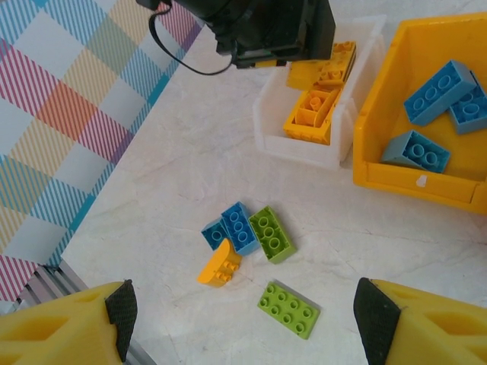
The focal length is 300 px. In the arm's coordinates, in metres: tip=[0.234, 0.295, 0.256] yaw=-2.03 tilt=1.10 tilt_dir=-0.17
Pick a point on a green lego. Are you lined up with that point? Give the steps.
Green lego: at (281, 304)
Spot straight below the gripper: (374, 345)
Offset right in the image ≈ -0.084 m
Offset up in the image ≈ 0.043 m
Image right, in the arm's axes = (cos(yaw), sin(yaw)) = (cos(-2.03), sin(-2.03)) = (-0.443, -0.896)
Image up, in the arm's axes = (-sin(yaw), cos(yaw)) = (0.896, -0.443)
Move = offset right * image right + offset up * image up = -0.084 * (-0.443, -0.896) + 0.043 * (0.896, -0.443) = (0.076, 0.056) m
Target = tip + move = (0.234, 0.295) + (0.076, 0.056) = (0.310, 0.351) m
Distance to move = sqrt(0.076^2 + 0.056^2) = 0.094 m
Lined up (within 0.02 m)? 0.094 >= 0.02, so no
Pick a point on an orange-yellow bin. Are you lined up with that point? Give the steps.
Orange-yellow bin: at (424, 43)
Spot straight below the gripper: (374, 345)
Offset right in the image ≈ 0.127 m
Offset up in the image ≈ 0.276 m
Image right, in the arm's axes = (cos(yaw), sin(yaw)) = (cos(-2.03), sin(-2.03)) = (-0.443, -0.896)
Image up, in the arm's axes = (-sin(yaw), cos(yaw)) = (0.896, -0.443)
Move = offset right * image right + offset up * image up = 0.127 * (-0.443, -0.896) + 0.276 * (0.896, -0.443) = (0.191, -0.236) m
Target = tip + move = (0.234, 0.295) + (0.191, -0.236) = (0.425, 0.059) m
Distance to move = sqrt(0.191^2 + (-0.236)^2) = 0.304 m
Lined up (within 0.02 m)? 0.304 >= 0.02, so no
